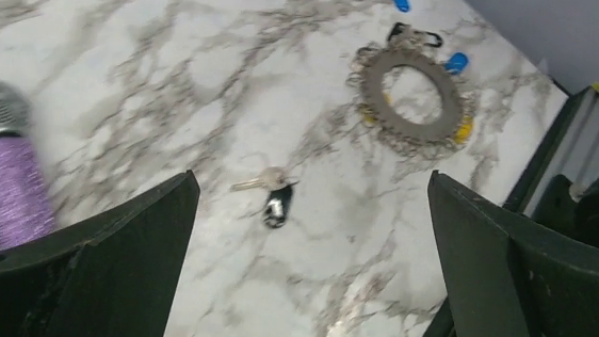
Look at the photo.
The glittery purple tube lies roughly 25.7 cm from the fingertips.
